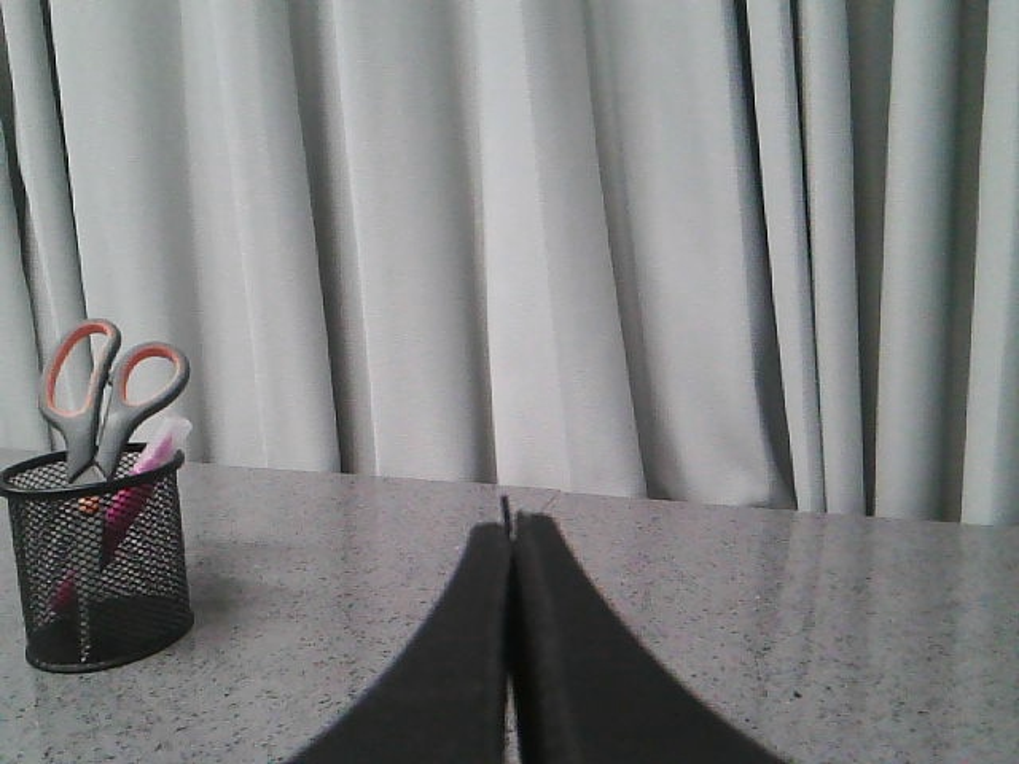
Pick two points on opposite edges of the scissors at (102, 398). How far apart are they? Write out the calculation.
True size ≈ 6.8 cm
Opposite edges: (51, 357), (136, 426)
Size in pixels = √((136 − 51)² + (426 − 357)²) = 109 px
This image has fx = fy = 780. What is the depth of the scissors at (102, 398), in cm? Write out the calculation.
Depth = focal length × true size ÷ size in pixels = 780 × 6.8 ÷ 109 = 48.7 cm
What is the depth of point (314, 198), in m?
0.745
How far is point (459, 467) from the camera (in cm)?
71.1
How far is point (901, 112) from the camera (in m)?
0.552
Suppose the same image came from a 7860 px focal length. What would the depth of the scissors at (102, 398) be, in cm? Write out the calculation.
Depth = focal length × true size ÷ size in pixels = 7860 × 6.8 ÷ 109 = 490.3 cm
